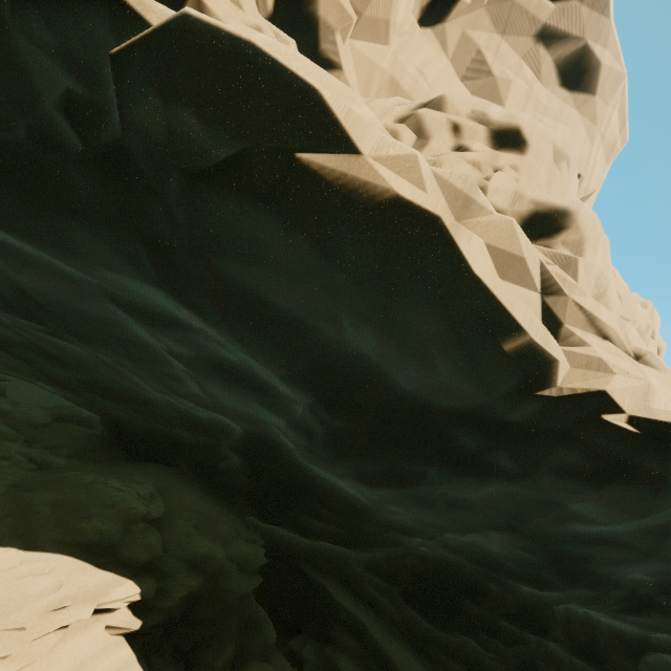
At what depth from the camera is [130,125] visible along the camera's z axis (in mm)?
2863

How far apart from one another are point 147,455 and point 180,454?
1.16m

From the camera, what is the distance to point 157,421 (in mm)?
10188

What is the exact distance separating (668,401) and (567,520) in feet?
8.69

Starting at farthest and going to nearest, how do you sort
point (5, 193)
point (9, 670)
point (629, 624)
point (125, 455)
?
1. point (125, 455)
2. point (629, 624)
3. point (9, 670)
4. point (5, 193)

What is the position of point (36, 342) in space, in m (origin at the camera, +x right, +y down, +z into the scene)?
(-5.99, 0.14, 6.71)

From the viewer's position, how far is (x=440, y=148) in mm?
6645

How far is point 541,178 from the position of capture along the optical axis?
7141mm

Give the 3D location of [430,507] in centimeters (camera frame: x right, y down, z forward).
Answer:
(197, 358, 696)

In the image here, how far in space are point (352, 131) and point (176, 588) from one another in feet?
23.7

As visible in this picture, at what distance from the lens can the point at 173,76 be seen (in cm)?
254

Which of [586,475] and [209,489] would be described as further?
[209,489]

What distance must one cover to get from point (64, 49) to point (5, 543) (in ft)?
19.4

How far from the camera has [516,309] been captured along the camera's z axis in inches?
161

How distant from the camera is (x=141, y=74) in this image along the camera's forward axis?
257 cm

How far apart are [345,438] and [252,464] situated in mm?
4215

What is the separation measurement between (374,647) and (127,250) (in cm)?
1322

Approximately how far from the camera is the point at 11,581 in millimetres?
4148

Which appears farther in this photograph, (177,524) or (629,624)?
(629,624)

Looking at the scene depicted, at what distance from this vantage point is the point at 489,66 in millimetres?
16219

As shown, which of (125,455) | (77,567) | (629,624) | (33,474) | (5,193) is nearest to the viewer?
(5,193)

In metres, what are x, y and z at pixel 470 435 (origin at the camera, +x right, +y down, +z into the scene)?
(2.12, 1.58, 5.29)

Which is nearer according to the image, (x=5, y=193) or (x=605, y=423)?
(x=5, y=193)
